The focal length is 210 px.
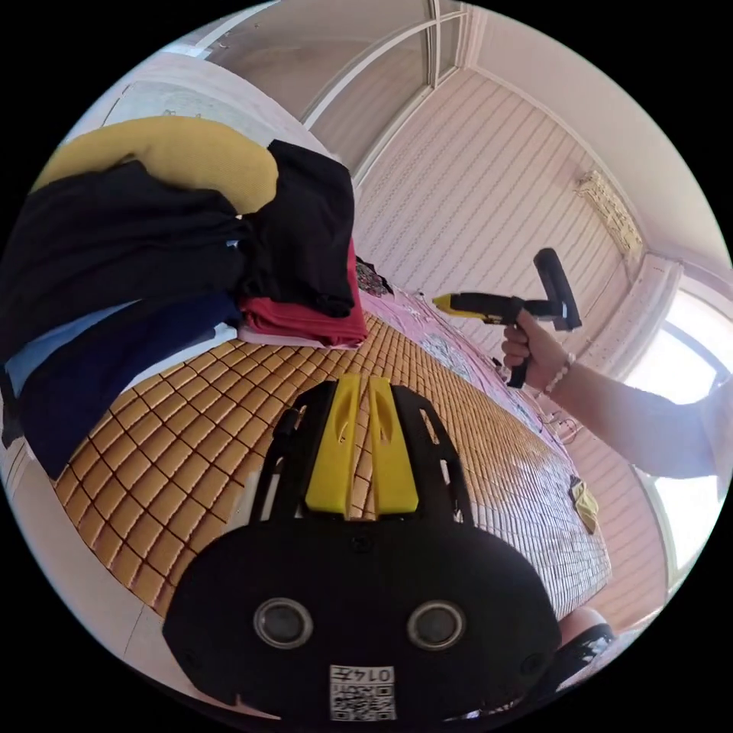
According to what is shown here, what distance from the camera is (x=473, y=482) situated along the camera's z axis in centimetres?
37.2

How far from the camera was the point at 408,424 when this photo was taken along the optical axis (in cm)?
8.8

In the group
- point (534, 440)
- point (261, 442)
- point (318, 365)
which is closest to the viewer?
point (261, 442)

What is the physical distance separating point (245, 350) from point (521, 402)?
4.800ft

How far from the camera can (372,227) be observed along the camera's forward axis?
1382 mm

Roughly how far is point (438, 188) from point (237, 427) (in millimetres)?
1781

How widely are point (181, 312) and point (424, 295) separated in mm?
1707

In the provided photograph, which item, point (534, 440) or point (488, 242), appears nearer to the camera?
point (534, 440)

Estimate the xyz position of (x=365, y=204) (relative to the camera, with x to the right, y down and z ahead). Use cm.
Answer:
(-3.7, -122.5, 127.9)

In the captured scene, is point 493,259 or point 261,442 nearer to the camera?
point 261,442

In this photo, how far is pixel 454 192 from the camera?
114.3cm

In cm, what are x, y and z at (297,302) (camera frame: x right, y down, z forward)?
(-9.3, -9.0, 25.6)

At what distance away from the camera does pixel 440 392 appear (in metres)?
0.589

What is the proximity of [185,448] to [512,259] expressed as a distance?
2002mm

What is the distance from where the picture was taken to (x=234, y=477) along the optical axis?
15.6 cm

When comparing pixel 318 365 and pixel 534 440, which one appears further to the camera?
pixel 534 440

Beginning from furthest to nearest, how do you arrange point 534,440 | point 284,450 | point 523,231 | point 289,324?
point 523,231
point 534,440
point 289,324
point 284,450

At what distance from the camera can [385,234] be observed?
1404 mm

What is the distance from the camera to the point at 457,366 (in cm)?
90.3

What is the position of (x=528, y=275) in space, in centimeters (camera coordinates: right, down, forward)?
(129.5, -80.2, 137.0)

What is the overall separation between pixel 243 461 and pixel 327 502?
6.26 inches

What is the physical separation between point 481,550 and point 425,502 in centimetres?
2.3

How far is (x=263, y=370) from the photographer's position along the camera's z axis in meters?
0.265
